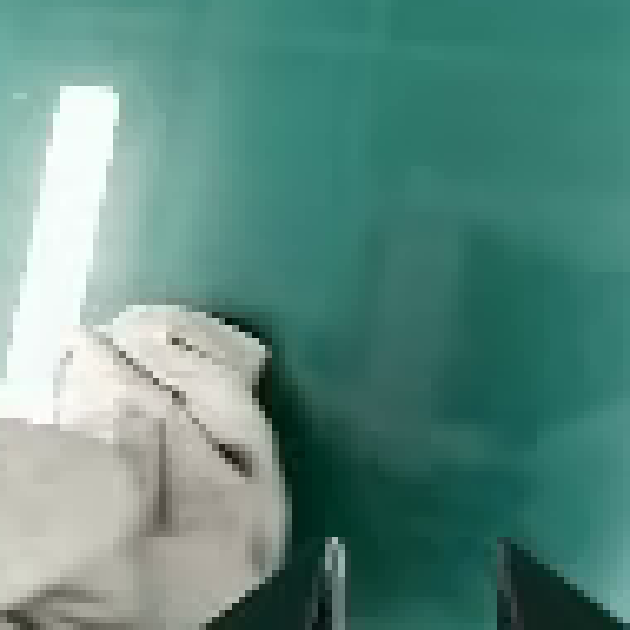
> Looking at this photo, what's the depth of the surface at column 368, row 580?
Somewhere near 59.9 centimetres.
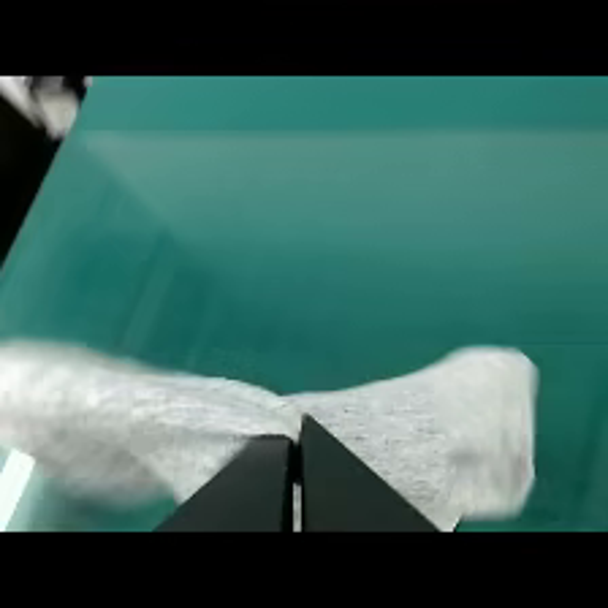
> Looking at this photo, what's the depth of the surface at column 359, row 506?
Somewhere near 11.2 centimetres.
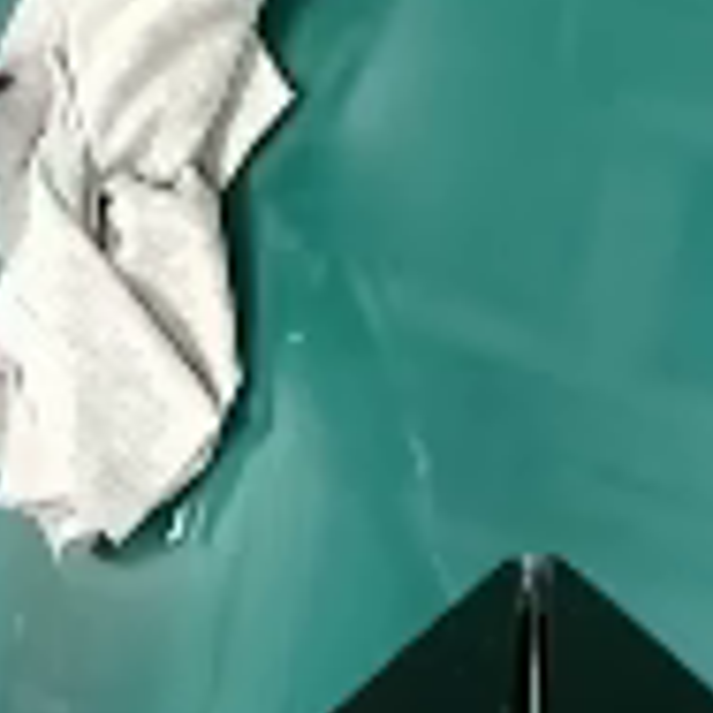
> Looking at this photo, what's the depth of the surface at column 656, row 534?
Somewhere near 59.6 centimetres.
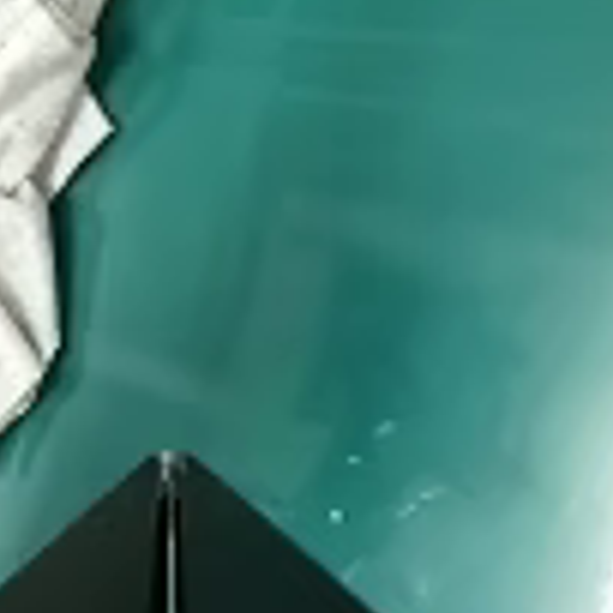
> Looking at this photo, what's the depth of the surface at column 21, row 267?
Somewhere near 73.2 centimetres.
